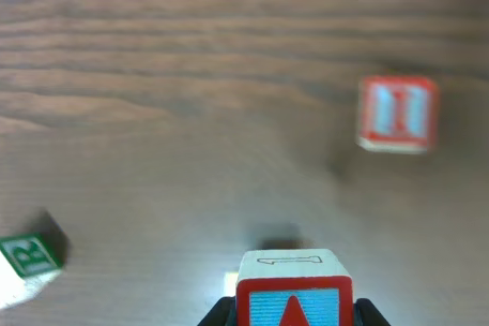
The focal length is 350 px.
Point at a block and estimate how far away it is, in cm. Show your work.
Pixel: (293, 290)
Edge pixels: (238, 317), (352, 317)
Size in the image = 352 - 238 = 114 px
Physical size: about 2.8 cm
Distance = focal length * physical size / size in the image = 350 * 2.8 / 114 = 8.6 cm
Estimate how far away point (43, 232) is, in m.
0.222
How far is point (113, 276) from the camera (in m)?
0.215
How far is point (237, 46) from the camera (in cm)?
19.9
